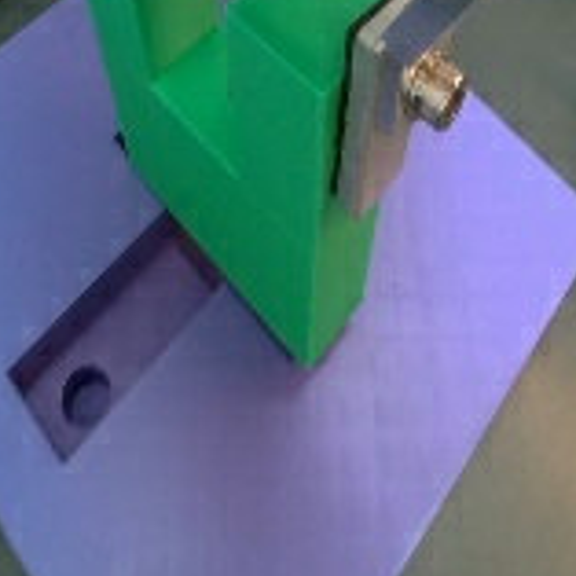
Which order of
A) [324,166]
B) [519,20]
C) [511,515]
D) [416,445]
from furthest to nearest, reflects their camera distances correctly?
1. [519,20]
2. [511,515]
3. [416,445]
4. [324,166]

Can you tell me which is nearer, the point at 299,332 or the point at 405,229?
the point at 299,332

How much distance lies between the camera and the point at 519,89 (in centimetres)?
33.7

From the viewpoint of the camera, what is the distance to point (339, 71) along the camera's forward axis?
0.387 ft

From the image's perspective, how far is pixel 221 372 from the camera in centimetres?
20.9

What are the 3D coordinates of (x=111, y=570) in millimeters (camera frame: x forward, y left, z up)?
(185, 56, -67)

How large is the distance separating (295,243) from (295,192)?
0.017 meters

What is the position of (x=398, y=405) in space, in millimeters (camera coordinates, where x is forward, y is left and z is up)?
(212, -40, -32)

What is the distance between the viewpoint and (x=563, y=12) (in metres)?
0.361

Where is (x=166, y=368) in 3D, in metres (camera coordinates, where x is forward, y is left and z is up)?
(0.208, 0.044, -0.022)

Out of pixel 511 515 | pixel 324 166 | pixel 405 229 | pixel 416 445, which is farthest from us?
pixel 511 515

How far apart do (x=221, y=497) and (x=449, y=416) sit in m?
0.084

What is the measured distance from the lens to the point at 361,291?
0.200m

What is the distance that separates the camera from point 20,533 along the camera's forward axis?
0.609 ft

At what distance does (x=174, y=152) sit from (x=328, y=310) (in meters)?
0.064

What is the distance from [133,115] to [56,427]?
0.093 meters

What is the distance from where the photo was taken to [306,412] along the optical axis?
20.8cm

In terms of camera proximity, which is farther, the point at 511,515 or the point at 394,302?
the point at 511,515

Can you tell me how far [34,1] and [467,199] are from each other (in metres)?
0.257

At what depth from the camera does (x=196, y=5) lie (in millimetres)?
177

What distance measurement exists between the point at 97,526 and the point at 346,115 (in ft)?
0.430

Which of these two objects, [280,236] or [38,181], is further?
[38,181]

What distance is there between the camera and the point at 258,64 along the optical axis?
126 millimetres
